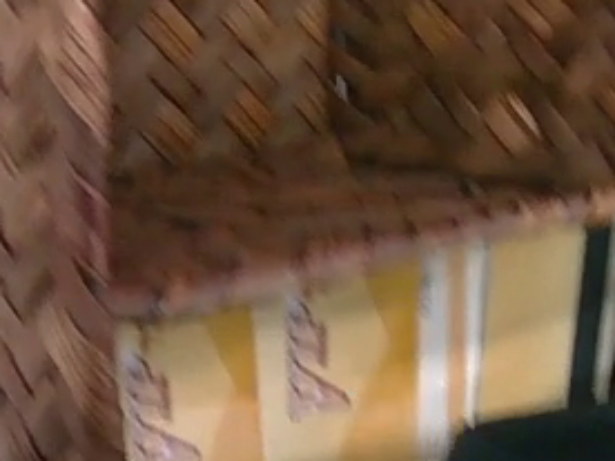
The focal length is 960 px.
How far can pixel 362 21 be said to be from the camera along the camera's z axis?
20.3cm

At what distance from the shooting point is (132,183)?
17.8 centimetres

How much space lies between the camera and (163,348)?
195 millimetres

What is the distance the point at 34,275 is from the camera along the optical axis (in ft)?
0.382

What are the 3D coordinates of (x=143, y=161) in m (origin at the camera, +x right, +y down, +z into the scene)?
(-0.033, -0.014, 0.192)

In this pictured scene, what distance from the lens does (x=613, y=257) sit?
0.884 feet

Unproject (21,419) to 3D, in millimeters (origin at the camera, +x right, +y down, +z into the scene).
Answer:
(-40, 26, 128)

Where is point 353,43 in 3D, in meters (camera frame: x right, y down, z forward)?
(0.008, -0.037, 0.206)

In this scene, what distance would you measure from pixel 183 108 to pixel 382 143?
0.040m

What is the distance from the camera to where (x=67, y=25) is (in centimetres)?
10.2

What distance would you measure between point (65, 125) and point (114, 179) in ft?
0.269

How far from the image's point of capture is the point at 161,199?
0.166 meters

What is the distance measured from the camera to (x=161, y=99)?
0.194 metres

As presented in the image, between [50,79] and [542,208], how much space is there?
0.085 m

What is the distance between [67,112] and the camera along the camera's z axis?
0.104 m

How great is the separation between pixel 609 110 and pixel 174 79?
0.080 metres

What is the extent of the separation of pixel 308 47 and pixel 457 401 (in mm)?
96

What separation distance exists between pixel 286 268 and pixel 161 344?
75 mm
